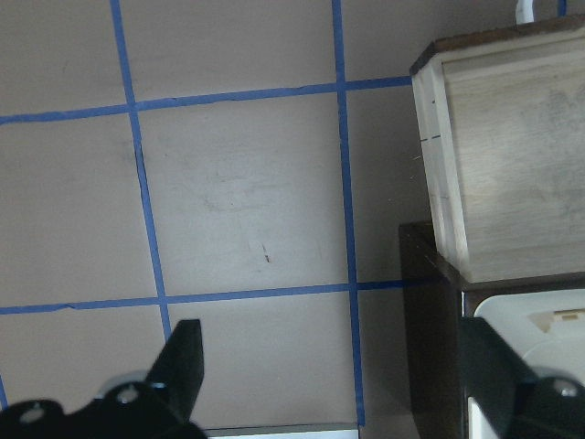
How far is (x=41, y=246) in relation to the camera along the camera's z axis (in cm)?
52.9

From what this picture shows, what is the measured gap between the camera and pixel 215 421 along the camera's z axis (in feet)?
1.88

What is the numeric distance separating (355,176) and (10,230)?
1.403 feet

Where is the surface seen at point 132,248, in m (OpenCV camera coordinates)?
(-0.207, 0.037, 0.526)

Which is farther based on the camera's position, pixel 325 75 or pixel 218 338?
pixel 218 338

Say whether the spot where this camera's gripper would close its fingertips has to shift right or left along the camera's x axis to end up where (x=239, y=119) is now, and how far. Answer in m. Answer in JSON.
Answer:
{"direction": "left", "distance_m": 0.080}

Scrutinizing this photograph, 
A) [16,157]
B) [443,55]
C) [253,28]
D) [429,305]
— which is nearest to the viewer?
[443,55]

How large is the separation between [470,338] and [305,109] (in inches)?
15.34

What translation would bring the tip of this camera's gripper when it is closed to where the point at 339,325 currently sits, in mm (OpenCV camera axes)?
(38, 96, 379)

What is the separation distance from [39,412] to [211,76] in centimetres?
44.0

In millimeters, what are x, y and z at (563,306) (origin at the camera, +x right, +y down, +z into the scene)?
(170, 57, 274)

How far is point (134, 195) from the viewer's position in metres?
0.51

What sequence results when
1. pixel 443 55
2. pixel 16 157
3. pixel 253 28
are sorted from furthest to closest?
pixel 16 157
pixel 253 28
pixel 443 55

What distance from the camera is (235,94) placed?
484mm

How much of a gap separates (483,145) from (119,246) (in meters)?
0.42

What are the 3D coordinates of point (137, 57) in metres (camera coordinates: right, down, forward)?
(-0.182, -0.181, 0.479)

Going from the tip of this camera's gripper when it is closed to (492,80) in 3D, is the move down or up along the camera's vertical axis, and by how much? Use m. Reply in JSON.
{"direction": "up", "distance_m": 0.157}

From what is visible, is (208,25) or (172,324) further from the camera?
(172,324)

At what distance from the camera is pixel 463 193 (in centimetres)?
37.5

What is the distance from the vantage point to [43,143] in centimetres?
50.2

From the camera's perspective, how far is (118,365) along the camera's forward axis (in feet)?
1.84

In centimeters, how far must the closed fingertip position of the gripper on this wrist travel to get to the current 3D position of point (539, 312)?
18.2

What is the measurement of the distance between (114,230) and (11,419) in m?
0.46

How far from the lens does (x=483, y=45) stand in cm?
29.8

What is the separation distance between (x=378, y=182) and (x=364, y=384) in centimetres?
26.3

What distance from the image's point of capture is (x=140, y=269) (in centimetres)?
53.1

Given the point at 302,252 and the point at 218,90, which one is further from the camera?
the point at 302,252
